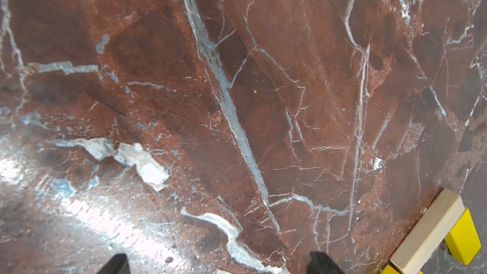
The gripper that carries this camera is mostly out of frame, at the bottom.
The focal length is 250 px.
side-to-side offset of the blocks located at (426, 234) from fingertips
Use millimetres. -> The side offset from the fingertips to the blocks located at (426, 234) works out to 201 mm to the right.
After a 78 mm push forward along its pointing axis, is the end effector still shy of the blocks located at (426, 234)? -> yes
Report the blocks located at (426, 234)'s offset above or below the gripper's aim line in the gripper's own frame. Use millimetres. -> In the gripper frame, the vertical correction needed to align with the blocks located at (426, 234) is 113 mm down.
